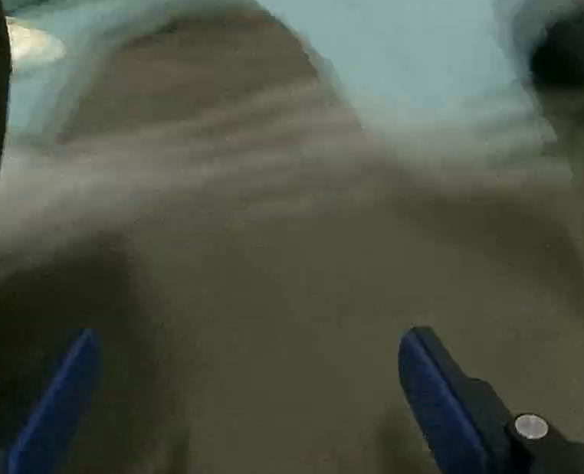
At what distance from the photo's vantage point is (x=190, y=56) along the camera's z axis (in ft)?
1.801

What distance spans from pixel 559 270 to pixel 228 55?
437 mm

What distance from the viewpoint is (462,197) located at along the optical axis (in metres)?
0.341

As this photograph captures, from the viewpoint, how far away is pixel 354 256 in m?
0.331

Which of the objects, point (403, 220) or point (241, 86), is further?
point (241, 86)

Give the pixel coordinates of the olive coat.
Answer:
(277, 227)

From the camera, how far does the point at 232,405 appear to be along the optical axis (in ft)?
0.865

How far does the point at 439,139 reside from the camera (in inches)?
15.73

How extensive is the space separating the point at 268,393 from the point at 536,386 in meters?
0.156

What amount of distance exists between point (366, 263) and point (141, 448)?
0.191 m

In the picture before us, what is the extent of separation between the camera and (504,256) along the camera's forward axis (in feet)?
0.969

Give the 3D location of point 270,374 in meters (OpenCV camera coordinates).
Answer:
(-0.012, 0.083, 0.276)

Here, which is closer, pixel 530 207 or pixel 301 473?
pixel 301 473

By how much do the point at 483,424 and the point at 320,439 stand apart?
0.544 feet

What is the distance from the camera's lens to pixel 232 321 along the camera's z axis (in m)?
0.309

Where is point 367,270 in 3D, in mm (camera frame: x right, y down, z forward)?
(52, 23, 320)

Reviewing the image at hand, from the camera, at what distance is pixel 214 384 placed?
276 mm
